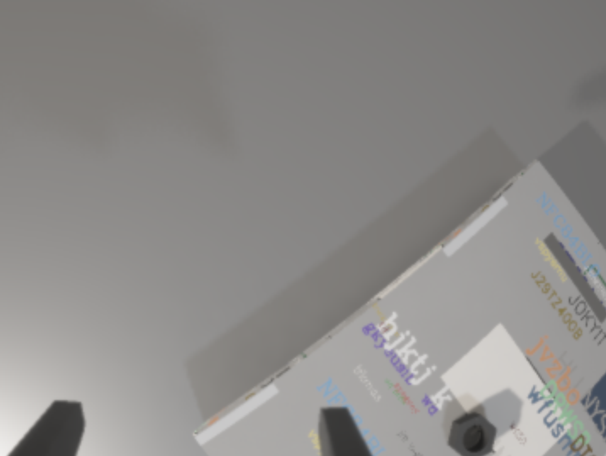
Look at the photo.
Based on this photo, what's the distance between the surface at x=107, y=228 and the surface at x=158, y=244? ~2.6 centimeters
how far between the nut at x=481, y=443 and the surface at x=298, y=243 ~11.5 centimeters
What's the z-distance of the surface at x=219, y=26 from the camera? ~24.8 centimeters
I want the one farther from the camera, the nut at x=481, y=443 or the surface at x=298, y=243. the surface at x=298, y=243
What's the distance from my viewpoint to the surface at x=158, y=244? ~22.1 centimeters
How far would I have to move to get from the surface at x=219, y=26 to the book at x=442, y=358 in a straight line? ~19.4 centimeters
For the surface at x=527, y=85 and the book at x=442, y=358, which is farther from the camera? the surface at x=527, y=85
